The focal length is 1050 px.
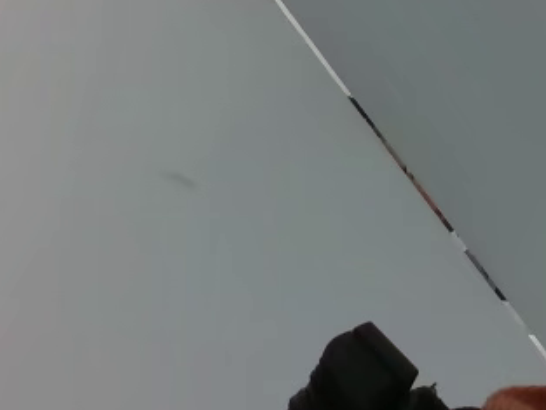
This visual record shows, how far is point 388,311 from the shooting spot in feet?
2.945

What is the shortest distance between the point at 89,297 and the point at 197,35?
0.782ft

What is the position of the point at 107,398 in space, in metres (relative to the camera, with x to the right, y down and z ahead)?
(-0.126, 0.149, 0.842)

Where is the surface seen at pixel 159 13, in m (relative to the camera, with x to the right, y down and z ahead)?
(-0.096, -0.163, 0.911)

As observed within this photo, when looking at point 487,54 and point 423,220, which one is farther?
point 423,220

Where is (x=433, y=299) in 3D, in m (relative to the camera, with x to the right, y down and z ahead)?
(0.138, 0.082, 0.907)

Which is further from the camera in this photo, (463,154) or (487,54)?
(463,154)

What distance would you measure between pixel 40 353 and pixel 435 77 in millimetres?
368

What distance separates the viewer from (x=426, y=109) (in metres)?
0.836

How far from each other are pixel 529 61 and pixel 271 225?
28.4 cm

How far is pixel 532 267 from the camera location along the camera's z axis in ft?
2.774

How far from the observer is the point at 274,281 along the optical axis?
884 mm

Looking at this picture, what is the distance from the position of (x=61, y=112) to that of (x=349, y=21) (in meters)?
0.244

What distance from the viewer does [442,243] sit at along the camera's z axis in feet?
3.012

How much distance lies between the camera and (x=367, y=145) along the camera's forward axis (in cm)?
92.2

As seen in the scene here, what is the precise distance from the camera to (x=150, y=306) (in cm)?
86.1

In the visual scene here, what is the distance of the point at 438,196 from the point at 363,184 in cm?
6.6

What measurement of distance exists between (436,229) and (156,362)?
26.4 cm

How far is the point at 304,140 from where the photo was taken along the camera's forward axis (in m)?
0.912

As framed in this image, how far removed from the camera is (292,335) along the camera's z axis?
2.881ft
